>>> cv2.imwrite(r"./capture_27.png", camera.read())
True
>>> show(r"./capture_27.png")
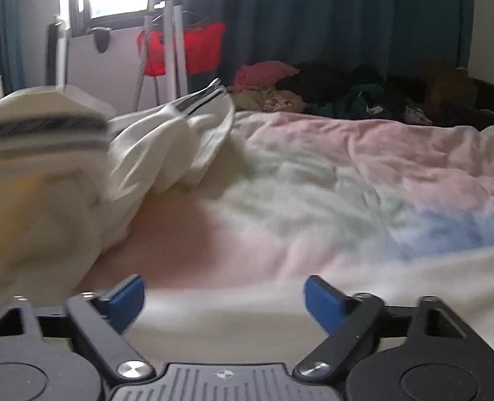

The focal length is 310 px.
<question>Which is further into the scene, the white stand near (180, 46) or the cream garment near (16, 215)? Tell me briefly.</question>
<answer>The white stand.</answer>
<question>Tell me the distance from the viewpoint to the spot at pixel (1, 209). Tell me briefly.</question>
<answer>That's 20.4 centimetres.</answer>
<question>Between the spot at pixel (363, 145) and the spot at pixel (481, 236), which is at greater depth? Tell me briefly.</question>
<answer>The spot at pixel (363, 145) lies farther out.</answer>
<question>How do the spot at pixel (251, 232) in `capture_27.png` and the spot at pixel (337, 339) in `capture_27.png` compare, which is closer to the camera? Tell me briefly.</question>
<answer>Going with the spot at pixel (337, 339) in `capture_27.png`.</answer>
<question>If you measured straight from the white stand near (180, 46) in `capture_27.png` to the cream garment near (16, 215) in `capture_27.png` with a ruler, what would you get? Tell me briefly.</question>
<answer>The distance is about 102.9 centimetres.</answer>
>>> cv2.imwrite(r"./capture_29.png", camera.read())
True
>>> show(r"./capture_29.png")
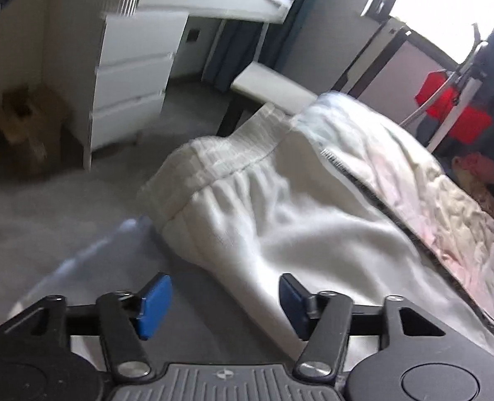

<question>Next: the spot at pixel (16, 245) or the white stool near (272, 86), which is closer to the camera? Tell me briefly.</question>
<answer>Closer: the spot at pixel (16, 245)</answer>
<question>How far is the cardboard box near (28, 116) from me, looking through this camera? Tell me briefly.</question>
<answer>93.2 centimetres or so.</answer>
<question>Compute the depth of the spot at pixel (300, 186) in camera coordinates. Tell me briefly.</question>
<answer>About 33.1 centimetres from the camera.</answer>
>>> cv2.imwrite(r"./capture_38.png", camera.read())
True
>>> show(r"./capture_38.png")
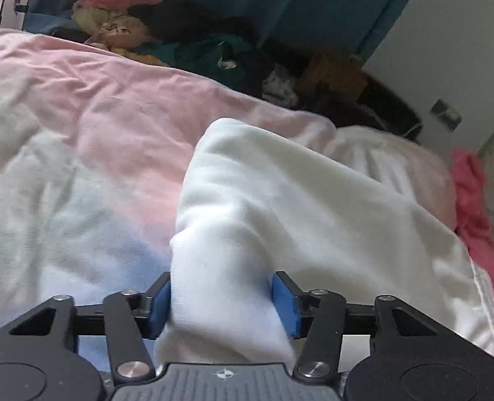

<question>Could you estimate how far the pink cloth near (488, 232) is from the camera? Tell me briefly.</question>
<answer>About 57.5 centimetres.</answer>
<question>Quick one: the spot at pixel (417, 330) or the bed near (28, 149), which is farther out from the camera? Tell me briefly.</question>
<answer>The bed near (28, 149) is more distant.</answer>
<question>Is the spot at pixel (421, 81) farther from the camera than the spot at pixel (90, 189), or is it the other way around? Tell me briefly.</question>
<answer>The spot at pixel (421, 81), it's more distant.</answer>
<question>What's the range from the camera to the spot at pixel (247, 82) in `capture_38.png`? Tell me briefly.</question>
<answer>Maybe 95.3 centimetres.</answer>
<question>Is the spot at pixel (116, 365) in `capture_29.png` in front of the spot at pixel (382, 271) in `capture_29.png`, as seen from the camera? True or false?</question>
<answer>true</answer>
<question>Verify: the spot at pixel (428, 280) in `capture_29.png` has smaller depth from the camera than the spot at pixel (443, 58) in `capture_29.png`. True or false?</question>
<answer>true</answer>
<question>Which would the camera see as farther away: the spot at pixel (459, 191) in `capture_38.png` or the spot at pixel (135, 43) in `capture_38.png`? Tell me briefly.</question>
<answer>The spot at pixel (135, 43) in `capture_38.png`, by depth.</answer>
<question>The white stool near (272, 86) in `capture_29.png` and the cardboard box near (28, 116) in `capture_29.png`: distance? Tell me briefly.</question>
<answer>I'd say 100.7 centimetres.</answer>
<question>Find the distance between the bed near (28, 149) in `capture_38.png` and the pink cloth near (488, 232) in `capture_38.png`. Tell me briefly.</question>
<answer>approx 84.5 centimetres</answer>
